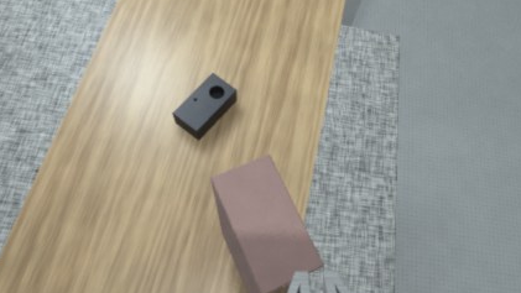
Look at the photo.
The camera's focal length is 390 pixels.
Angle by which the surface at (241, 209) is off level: 0°
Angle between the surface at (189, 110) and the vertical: 90°
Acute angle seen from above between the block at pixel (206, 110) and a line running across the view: 52°
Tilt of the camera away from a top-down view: 23°
